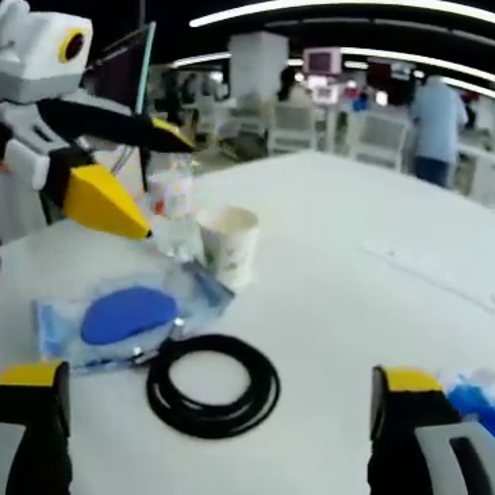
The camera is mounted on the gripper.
Measured across, the paper cup comes to 59 millimeters.
Lengthwise, the paper cup comes in at around 98 millimeters.
Along the camera's viewing axis, the paper cup is 354 millimeters out.
